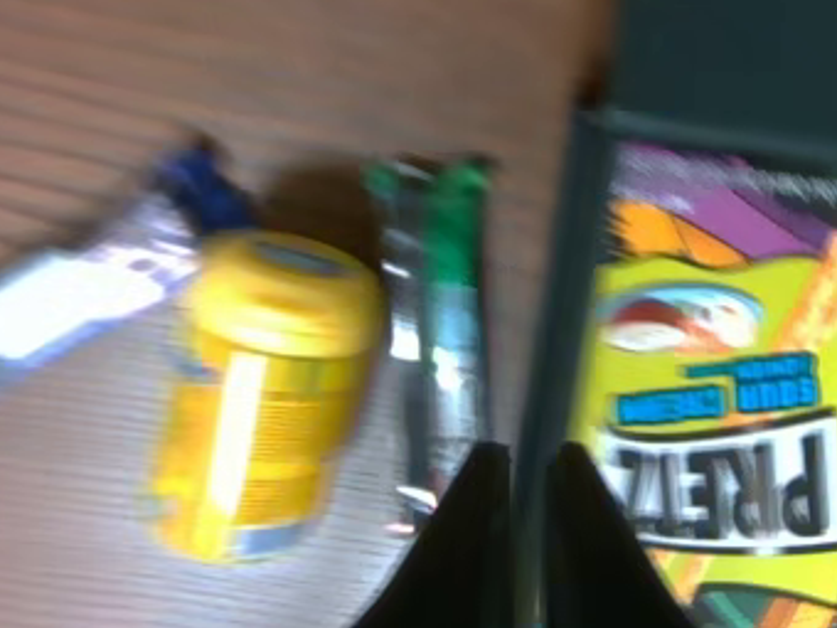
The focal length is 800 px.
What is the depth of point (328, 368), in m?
0.236
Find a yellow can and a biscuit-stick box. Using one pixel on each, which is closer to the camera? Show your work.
Yellow can: at (284, 294), depth ≈ 22.9 cm
Biscuit-stick box: at (749, 277), depth ≈ 20.4 cm
Compare the depths: 20.4 < 22.9
Answer: biscuit-stick box
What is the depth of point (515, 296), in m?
0.284
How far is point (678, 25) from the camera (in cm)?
19.9
